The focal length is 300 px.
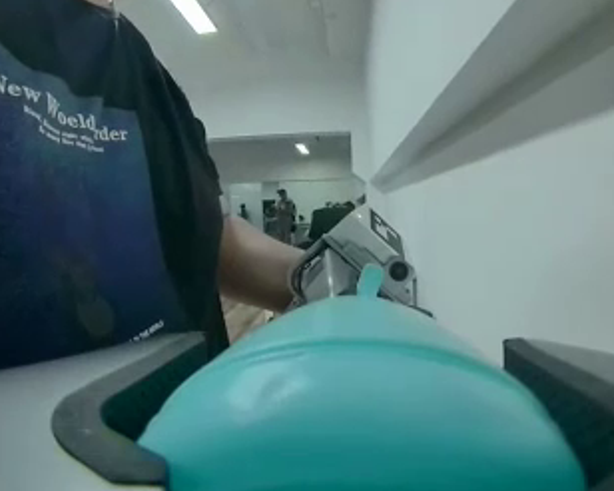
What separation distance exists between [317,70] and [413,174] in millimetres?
2280

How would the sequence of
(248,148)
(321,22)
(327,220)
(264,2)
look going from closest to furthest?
(327,220) → (264,2) → (321,22) → (248,148)

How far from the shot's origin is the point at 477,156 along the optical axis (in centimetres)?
77.7

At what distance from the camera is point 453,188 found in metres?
1.013

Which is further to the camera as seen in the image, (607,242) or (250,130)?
(250,130)

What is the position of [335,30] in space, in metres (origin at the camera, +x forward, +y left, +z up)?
(2.549, -0.243, 2.140)

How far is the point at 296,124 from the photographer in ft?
10.680

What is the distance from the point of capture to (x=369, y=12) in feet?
6.463

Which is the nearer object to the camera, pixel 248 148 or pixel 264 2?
pixel 264 2

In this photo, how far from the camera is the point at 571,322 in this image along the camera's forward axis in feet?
1.400

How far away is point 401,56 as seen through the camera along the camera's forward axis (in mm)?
1003

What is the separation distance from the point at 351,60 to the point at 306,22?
716 millimetres

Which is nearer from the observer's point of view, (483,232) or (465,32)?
(465,32)

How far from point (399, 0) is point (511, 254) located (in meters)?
1.059

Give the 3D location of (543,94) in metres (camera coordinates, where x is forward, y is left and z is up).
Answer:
(0.425, -0.451, 0.278)

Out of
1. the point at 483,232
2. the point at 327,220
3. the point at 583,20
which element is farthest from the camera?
the point at 327,220

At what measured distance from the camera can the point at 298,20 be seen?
2.625 meters

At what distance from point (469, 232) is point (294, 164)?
220.61 inches

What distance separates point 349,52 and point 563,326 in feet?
11.357

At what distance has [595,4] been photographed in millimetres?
218

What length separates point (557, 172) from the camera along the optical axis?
42.9 cm

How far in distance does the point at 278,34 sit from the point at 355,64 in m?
0.962

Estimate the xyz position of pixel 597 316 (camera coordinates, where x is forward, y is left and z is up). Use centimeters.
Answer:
(35.8, -45.6, -13.5)
